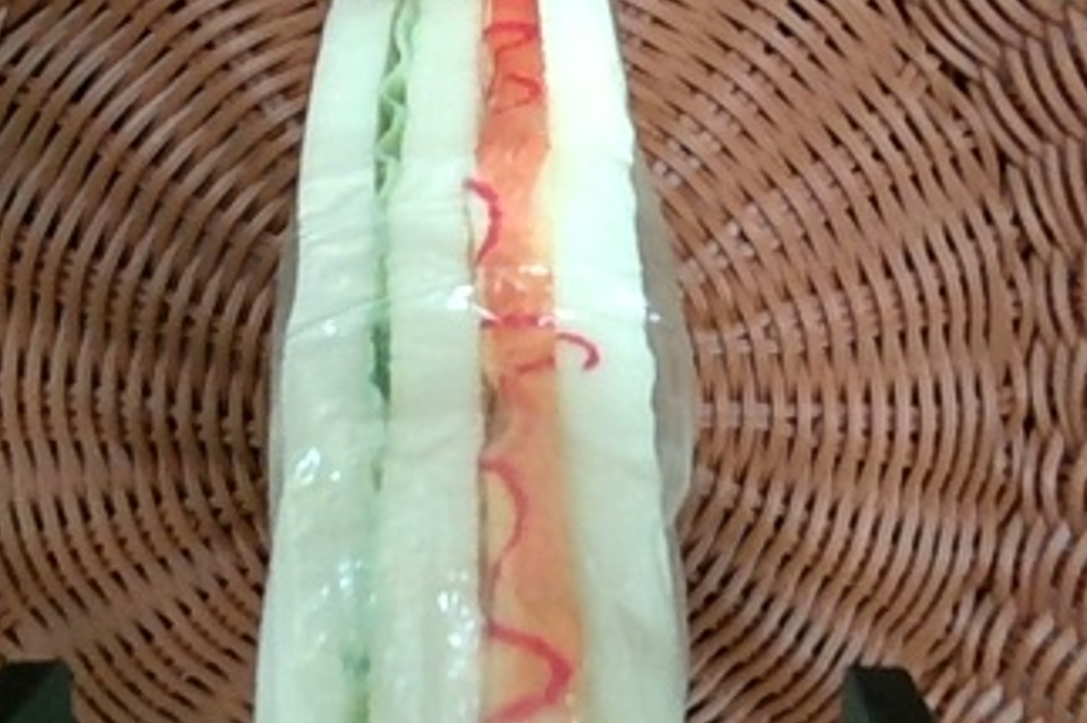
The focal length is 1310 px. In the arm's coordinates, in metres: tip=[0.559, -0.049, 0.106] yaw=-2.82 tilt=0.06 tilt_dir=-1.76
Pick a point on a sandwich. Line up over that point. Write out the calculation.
Sandwich: pixel (476, 455)
Spot straight below the gripper: (467, 687)
Gap right in the image ~ 0.001 m
Gap up in the image ~ 0.029 m
Image right, in the arm's axes = (cos(yaw), sin(yaw)) = (cos(-2.82), sin(-2.82)) = (-0.949, -0.316)
Image up, in the arm's axes = (-sin(yaw), cos(yaw)) = (0.316, -0.949)
Move = gap right * image right + gap up * image up = 0.001 * (-0.949, -0.316) + 0.029 * (0.316, -0.949) = (0.008, -0.028) m
New position = tip + move = (0.559, -0.049) + (0.008, -0.028) = (0.567, -0.077) m
Length of the move = sqrt(0.008**2 + (-0.028)**2) = 0.029 m
Lined up before moving (within 0.02 m)? 0.029 >= 0.02, so no
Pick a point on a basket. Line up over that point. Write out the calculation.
Basket: pixel (1028, 290)
Spot straight below the gripper: (467, 687)
Gap right in the image ~ 0.105 m
Gap up in the image ~ 0.037 m
Image right, in the arm's axes = (cos(yaw), sin(yaw)) = (cos(-2.82), sin(-2.82)) = (-0.949, -0.316)
Image up, in the arm's axes = (-sin(yaw), cos(yaw)) = (0.316, -0.949)
Move = gap right * image right + gap up * image up = 0.105 * (-0.949, -0.316) + 0.037 * (0.316, -0.949) = (-0.088, -0.068) m
New position = tip + move = (0.559, -0.049) + (-0.088, -0.068) = (0.471, -0.117) m
Length of the move = sqrt((-0.088)**2 + (-0.068)**2) = 0.111 m
Lined up before moving (within 0.02 m)? 0.111 >= 0.02, so no
